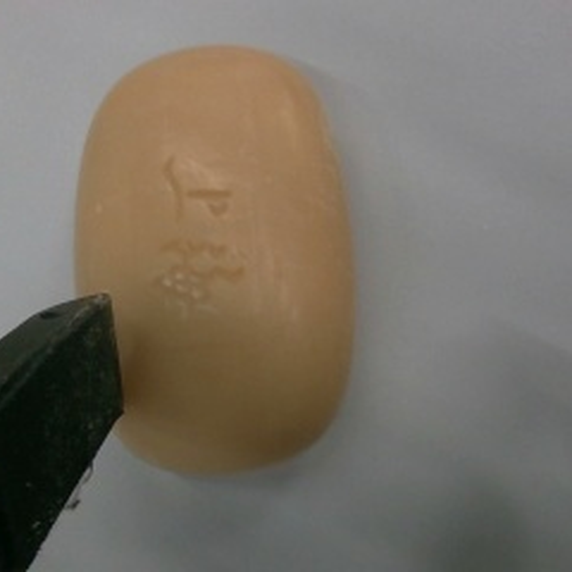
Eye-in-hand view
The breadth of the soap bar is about 2.2 inches.
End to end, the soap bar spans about 3.4 inches.
